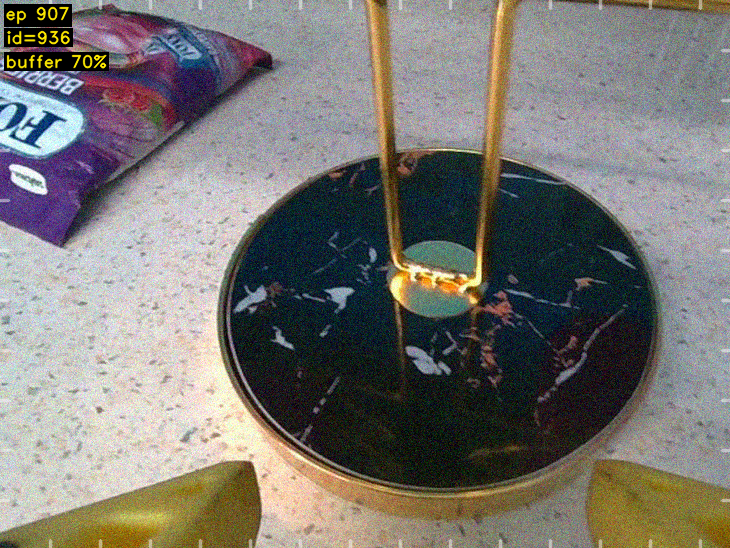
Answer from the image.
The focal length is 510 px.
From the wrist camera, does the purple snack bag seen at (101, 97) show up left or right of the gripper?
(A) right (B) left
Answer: (B)
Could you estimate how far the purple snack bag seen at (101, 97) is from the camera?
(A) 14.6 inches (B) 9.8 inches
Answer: (B)
